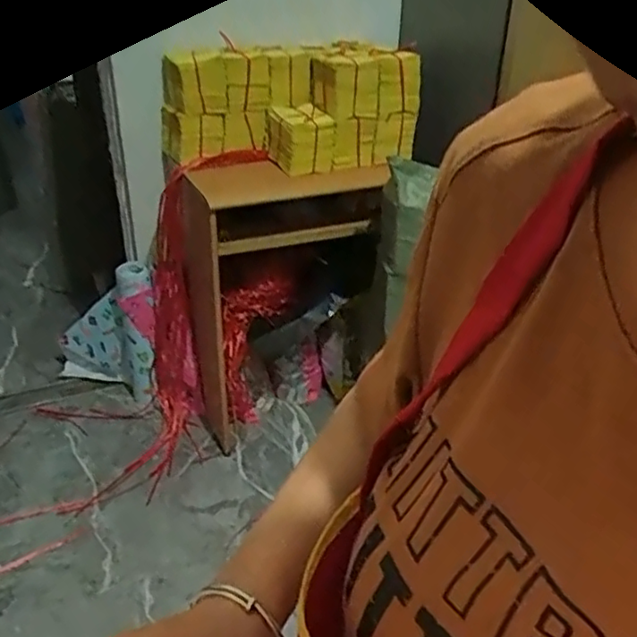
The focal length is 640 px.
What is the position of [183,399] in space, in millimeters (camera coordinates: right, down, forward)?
(-454, 273, 2159)

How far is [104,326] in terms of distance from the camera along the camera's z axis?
222.0 cm

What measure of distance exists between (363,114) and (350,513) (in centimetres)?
164.7

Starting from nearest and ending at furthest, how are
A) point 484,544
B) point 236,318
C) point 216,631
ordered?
1. point 484,544
2. point 216,631
3. point 236,318

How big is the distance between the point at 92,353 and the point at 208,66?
1102 mm

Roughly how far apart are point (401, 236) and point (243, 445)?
0.874 metres

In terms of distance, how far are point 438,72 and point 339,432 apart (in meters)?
1.551

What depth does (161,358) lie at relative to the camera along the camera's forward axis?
7.034ft

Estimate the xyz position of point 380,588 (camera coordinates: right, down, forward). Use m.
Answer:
(0.020, 0.086, 0.205)

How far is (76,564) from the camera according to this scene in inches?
63.34

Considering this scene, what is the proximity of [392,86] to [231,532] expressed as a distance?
1.289 metres

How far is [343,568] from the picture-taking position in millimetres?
247

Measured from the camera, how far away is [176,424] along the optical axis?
2.113 meters

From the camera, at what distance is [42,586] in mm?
1543

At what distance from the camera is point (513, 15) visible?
1.598 m

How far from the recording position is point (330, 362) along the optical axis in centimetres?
221.2

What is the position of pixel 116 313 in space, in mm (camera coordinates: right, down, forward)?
(-696, -17, 2209)

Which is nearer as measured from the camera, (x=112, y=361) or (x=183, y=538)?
(x=183, y=538)

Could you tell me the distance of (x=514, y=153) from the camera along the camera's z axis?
229 millimetres

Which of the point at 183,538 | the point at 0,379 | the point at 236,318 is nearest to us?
the point at 183,538

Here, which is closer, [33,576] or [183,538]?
[33,576]

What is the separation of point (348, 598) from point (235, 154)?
174.1 centimetres
